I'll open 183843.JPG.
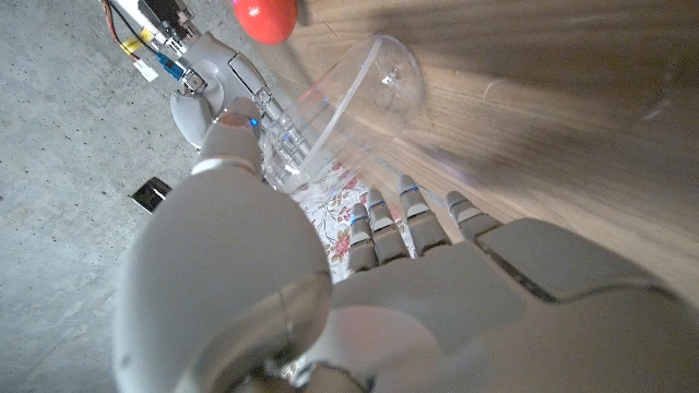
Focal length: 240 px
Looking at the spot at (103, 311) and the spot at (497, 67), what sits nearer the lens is the spot at (497, 67).
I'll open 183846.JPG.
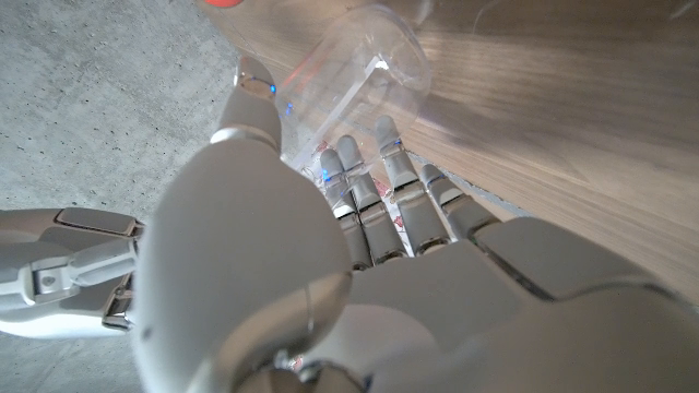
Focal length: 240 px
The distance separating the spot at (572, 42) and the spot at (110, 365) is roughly 147.7 centimetres.
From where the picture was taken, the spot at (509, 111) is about 13.3 centimetres away.
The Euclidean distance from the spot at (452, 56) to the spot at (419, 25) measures 2.3 centimetres.
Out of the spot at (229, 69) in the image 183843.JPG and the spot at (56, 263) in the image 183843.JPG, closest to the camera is the spot at (229, 69) in the image 183843.JPG.
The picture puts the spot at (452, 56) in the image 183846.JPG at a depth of 13.2 centimetres.
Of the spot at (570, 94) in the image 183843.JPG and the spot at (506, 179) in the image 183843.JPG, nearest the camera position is the spot at (570, 94) in the image 183843.JPG.
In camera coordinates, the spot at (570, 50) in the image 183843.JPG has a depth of 8.3 centimetres.
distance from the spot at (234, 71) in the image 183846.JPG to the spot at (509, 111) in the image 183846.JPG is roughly 77.9 centimetres
